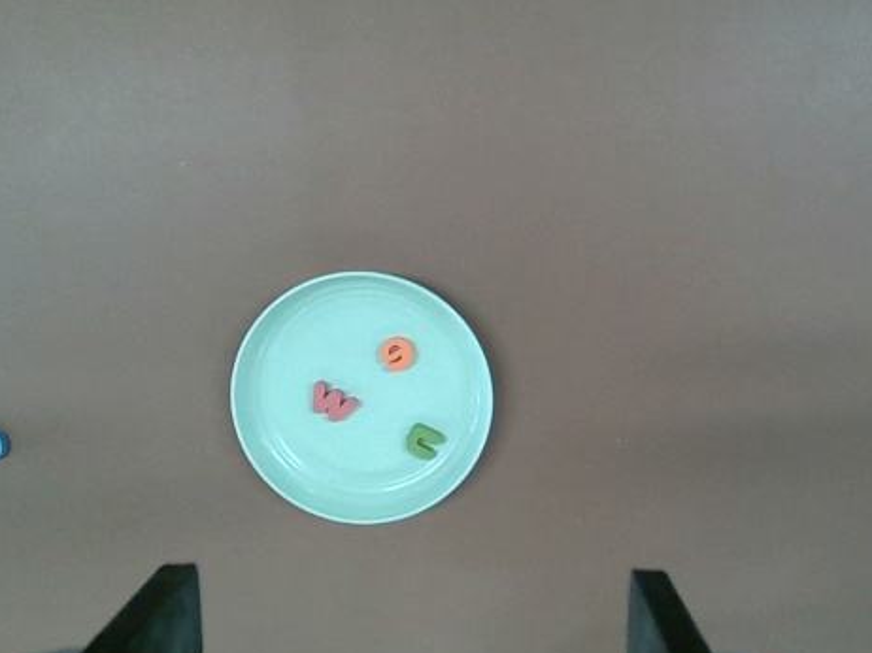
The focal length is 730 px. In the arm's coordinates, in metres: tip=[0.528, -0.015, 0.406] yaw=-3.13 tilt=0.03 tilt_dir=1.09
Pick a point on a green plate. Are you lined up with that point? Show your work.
Green plate: at (285, 384)
Where the gripper would land: (457, 324)
Offset right in the picture: about -0.136 m
Offset up in the picture: about -0.048 m
Picture right, in the arm's axes = (cos(yaw), sin(yaw)) = (cos(-3.13), sin(-3.13)) = (-1.000, -0.012)
Picture up, in the arm's axes = (-sin(yaw), cos(yaw)) = (0.012, -1.000)
Move = offset right * picture right + offset up * picture up = -0.136 * (-1.000, -0.012) + (-0.048) * (0.012, -1.000) = (0.135, 0.050) m
Target = tip + move = (0.528, -0.015) + (0.135, 0.050) = (0.663, 0.035) m
Length of the move = sqrt(0.135^2 + 0.050^2) = 0.144 m
Lined up (within 0.02 m)? 0.144 >= 0.02, so no
